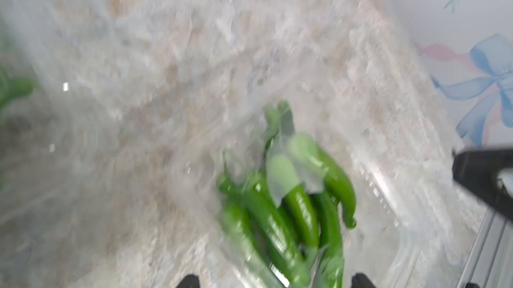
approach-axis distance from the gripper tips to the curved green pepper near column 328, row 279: 0.064 m
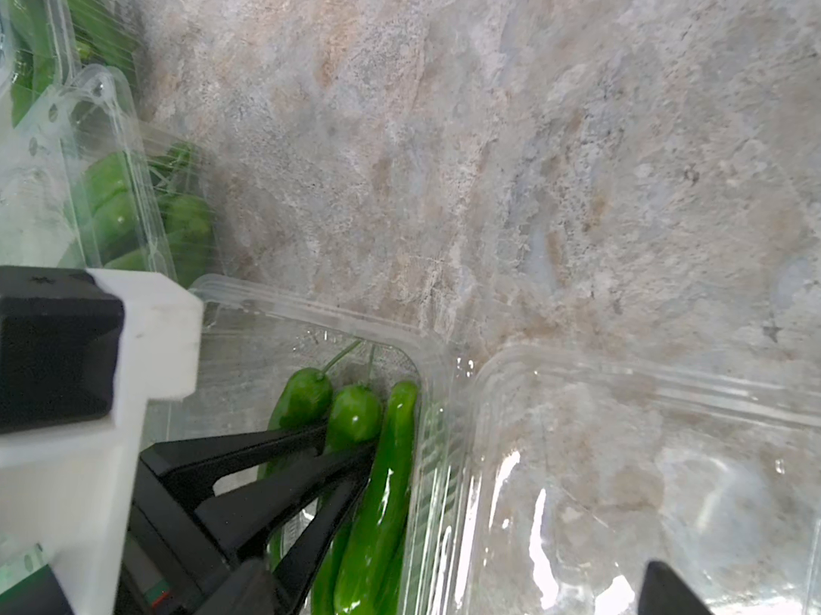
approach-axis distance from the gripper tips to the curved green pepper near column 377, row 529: 0.086 m
